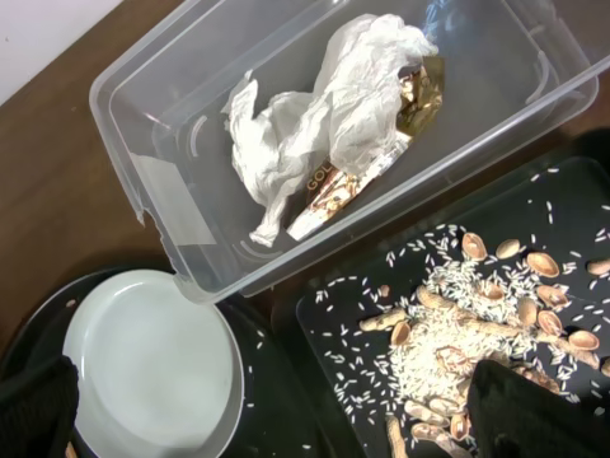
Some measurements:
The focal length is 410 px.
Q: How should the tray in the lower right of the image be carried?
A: It should be kept level and moved slowly so that its loose contents do not spill.
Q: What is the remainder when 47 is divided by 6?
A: The remainder is 5, because 6 multiplied by 7 is 42 and 47 minus 42 is 5.
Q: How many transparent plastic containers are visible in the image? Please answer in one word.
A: One
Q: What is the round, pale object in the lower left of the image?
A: A white plate
Q: What distance is the white napkin seen at (300, 115) from the camera at, in millimeters?
A: The depth is 334 millimetres.
